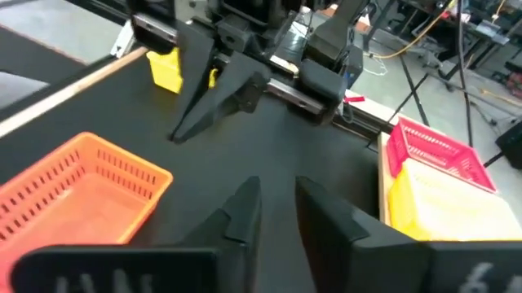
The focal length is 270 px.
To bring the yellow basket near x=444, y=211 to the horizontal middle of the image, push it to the left.
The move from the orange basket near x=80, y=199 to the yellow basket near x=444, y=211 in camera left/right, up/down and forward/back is 41 cm right, 2 cm down and 2 cm forward.
